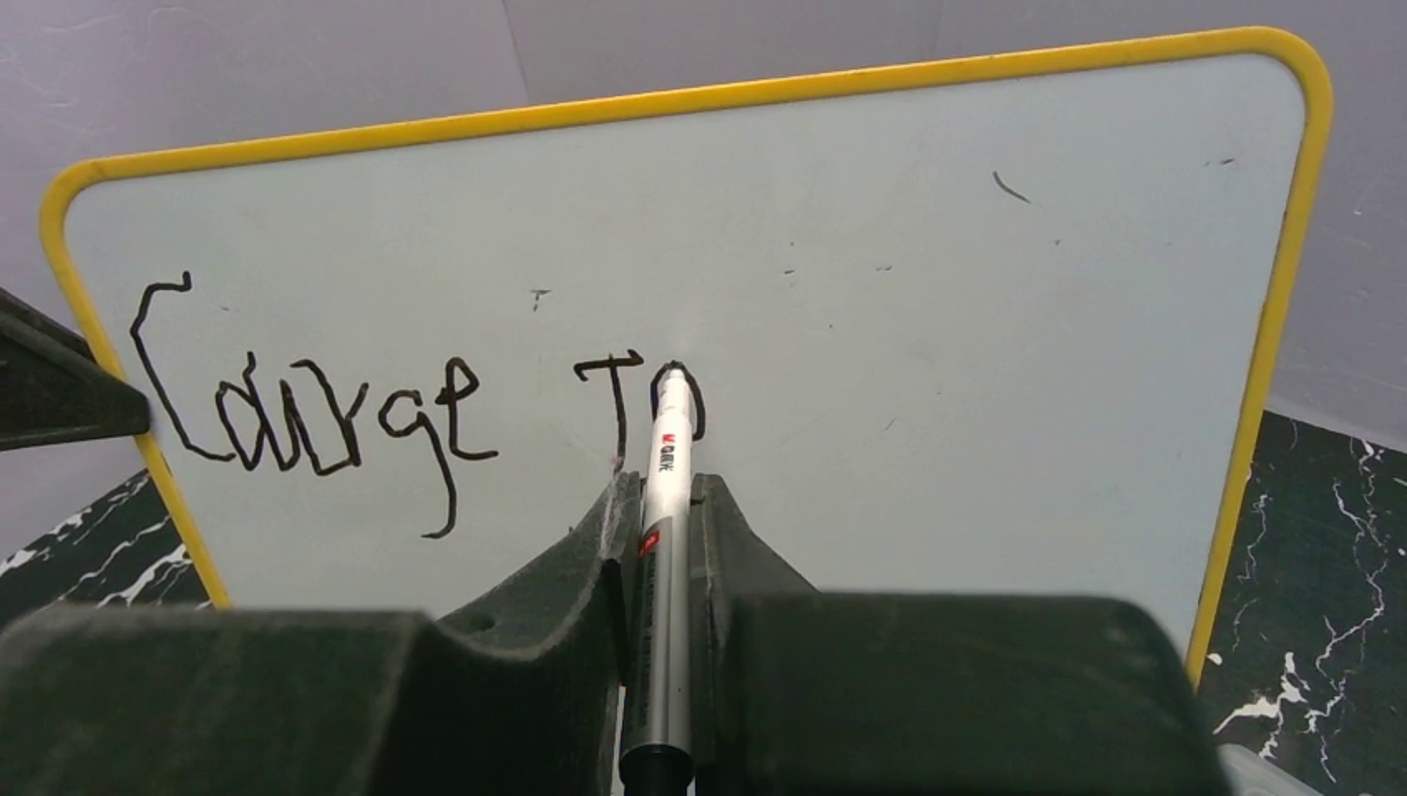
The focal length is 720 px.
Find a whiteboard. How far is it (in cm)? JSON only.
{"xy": [949, 257], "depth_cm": 20.0}
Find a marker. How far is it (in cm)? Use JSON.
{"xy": [657, 763], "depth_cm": 8.5}
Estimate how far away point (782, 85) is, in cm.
18.4
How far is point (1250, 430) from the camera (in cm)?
21.5
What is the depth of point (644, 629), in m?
0.100
